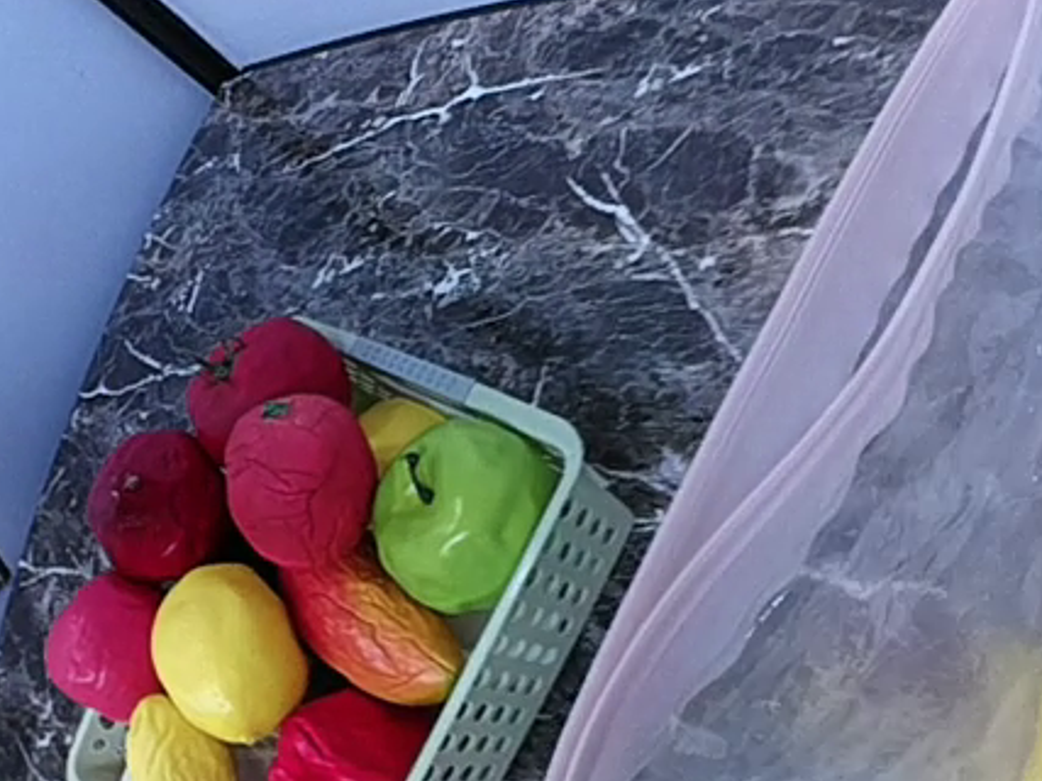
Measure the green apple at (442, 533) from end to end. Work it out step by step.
Physical size ≈ 7.3 cm
Endpoints: (412, 596), (496, 427)
Size in pixels = √((496 - 412)² + (596 - 427)²) = 189 px
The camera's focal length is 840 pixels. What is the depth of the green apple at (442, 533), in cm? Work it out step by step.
Distance from the camera = focal length × physical size / size in pixels = 840 × 7.3 / 189 = 32.4 cm
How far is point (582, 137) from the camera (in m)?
0.487
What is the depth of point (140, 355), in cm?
64.0
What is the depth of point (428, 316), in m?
0.492
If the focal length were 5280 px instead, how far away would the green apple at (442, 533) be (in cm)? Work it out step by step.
Distance from the camera = focal length × physical size / size in pixels = 5280 × 7.3 / 189 = 203.9 cm
